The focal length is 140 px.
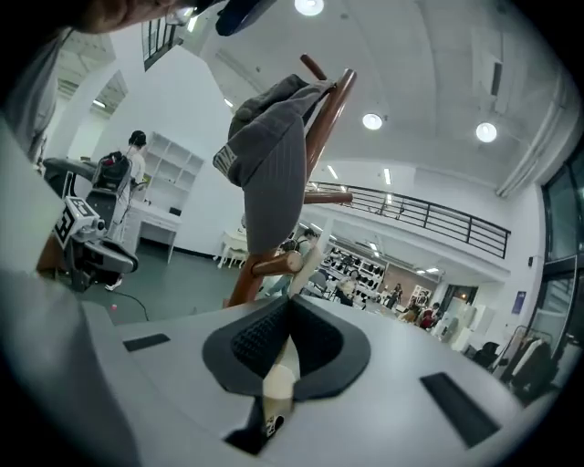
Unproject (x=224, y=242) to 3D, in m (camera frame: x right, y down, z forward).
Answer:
(-1.527, 0.287, 2.877)

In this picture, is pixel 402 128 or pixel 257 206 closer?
pixel 257 206

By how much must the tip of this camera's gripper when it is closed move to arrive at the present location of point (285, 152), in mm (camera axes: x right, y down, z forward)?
(0, -123, 10)

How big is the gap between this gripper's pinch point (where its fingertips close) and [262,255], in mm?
60

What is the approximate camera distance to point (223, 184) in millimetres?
2476

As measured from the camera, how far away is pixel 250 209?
0.139 m

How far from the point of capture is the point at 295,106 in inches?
4.29

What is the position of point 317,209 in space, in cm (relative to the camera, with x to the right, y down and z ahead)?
(83.3, -68.5, 465.5)

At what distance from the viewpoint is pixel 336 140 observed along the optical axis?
13.771 ft

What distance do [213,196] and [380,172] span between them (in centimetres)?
497.2

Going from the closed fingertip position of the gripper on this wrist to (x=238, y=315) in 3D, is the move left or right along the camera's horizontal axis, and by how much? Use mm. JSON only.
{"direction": "left", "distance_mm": 25}

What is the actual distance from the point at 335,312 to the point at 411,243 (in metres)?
4.008

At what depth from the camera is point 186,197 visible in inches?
80.90

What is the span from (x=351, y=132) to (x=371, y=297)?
4.879 m

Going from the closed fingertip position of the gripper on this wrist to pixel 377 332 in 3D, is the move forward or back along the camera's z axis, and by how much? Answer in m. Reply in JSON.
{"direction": "back", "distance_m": 0.054}

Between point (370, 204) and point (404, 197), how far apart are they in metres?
1.033

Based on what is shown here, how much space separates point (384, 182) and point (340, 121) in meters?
2.494

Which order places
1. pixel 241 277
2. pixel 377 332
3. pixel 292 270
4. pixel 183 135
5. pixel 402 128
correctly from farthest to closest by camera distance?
1. pixel 402 128
2. pixel 183 135
3. pixel 241 277
4. pixel 292 270
5. pixel 377 332

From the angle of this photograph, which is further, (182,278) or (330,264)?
(330,264)

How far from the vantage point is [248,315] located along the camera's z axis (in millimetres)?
73

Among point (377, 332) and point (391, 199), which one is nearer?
point (377, 332)

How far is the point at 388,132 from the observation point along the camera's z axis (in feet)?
9.623

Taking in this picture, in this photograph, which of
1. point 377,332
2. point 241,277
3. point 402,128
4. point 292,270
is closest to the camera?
point 377,332

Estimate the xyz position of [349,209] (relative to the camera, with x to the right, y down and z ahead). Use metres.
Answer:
(1.680, -0.598, 3.934)

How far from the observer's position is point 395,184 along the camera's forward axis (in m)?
3.772

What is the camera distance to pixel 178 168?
1799 millimetres

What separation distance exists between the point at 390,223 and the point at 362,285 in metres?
1.895
